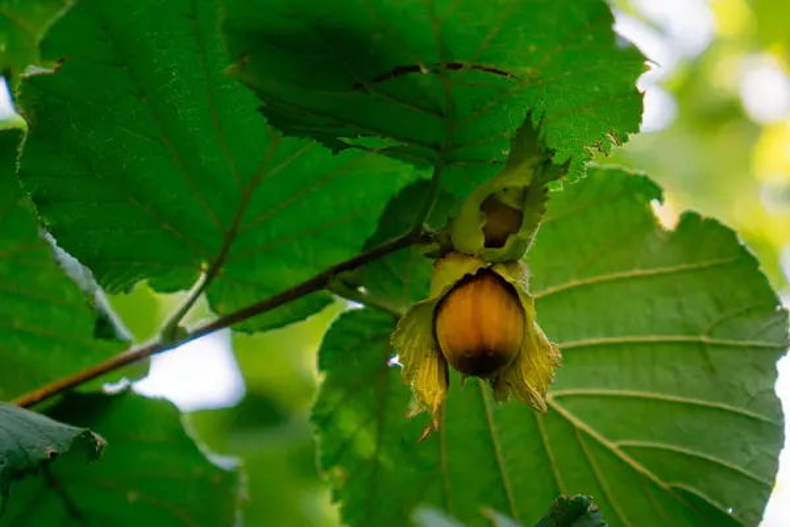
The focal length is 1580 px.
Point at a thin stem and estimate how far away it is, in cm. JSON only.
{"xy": [221, 322], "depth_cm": 28.4}
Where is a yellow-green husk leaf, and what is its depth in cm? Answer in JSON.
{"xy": [531, 352], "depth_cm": 24.7}
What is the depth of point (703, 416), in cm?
31.5
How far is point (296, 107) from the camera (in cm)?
25.0
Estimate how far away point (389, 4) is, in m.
0.239
